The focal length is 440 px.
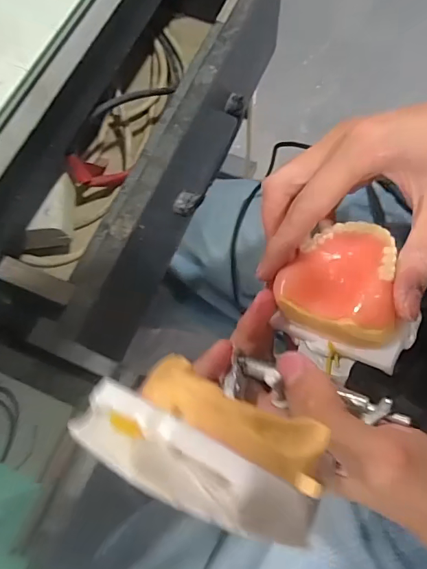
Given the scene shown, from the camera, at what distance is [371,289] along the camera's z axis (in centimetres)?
21.2

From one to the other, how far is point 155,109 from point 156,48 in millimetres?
73

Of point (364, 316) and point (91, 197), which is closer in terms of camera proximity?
point (364, 316)

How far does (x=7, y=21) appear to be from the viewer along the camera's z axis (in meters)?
0.239

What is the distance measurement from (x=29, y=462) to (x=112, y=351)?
0.337ft

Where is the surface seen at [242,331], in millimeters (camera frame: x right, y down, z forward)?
(16, 25, 243)

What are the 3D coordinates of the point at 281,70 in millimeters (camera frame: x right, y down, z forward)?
(181, -573, 1136)

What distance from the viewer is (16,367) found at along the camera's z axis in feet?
0.963

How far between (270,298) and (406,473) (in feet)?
0.344

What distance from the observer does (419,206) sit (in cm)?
21.6

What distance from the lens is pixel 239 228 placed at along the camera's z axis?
1.554 feet

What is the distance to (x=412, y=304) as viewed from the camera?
0.205 metres

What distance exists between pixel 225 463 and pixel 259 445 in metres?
0.017

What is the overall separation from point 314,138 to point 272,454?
1.248m

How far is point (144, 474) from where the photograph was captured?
0.116 meters

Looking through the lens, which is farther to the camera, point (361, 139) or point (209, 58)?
point (209, 58)

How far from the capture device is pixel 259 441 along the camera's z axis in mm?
135

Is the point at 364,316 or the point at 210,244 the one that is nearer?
the point at 364,316

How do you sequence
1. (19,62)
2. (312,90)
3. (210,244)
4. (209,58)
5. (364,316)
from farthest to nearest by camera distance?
(312,90), (210,244), (209,58), (19,62), (364,316)

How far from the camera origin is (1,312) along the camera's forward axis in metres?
0.353

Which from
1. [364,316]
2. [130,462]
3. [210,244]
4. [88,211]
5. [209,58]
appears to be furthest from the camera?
[210,244]

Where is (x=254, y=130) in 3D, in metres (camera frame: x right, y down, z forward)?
(0.115, -0.433, 1.204)

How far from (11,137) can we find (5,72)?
0.033 metres
